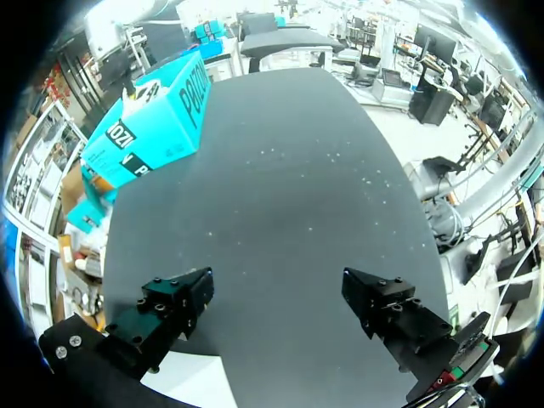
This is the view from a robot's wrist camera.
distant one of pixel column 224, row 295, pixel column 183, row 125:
Pixel column 183, row 125
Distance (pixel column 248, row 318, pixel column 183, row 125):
34.7 cm
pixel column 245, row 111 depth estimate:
39.9 cm
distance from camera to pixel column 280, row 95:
42.3 cm
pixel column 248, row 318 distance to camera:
20.9 cm
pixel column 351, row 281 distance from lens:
8.8 cm
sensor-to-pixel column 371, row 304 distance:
6.5 cm
